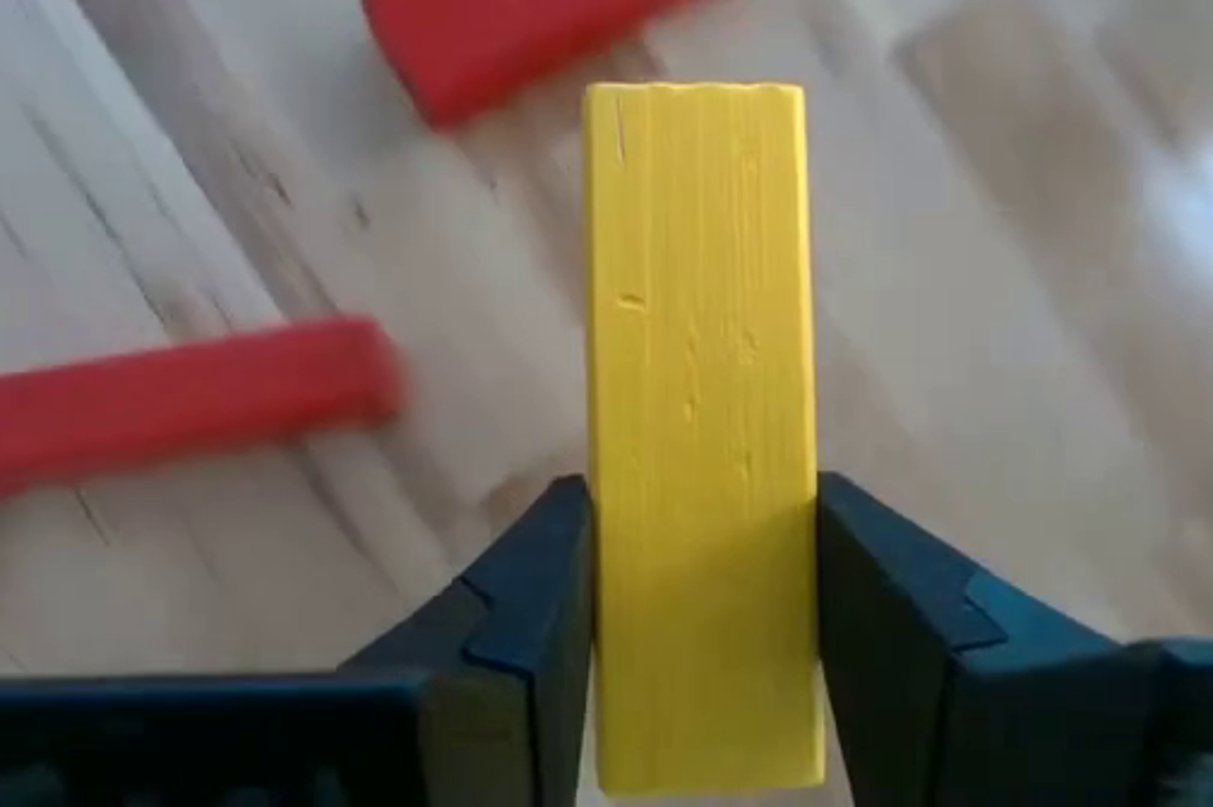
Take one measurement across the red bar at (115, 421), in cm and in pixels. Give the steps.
True size ≈ 1.8 cm
Edges: (106, 360), (123, 466)
Size in pixels = √((123 − 106)² + (466 − 360)²) = 107 px
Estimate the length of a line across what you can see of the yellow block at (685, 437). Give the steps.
True size ≈ 2.9 cm
Edges: (592, 440), (813, 434)
Size in pixels = √((813 − 592)² + (440 − 434)²) = 221 px
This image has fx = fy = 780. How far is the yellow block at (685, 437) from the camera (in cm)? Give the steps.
Depth = focal length × true size / size in pixels = 780 × 2.9 / 221 = 10.2 cm
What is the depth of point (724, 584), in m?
0.101
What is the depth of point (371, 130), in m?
0.149
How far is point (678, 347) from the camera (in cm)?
10.2
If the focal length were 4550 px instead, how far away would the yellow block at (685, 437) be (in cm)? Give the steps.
Depth = focal length × true size / size in pixels = 4550 × 2.9 / 221 = 59.7 cm
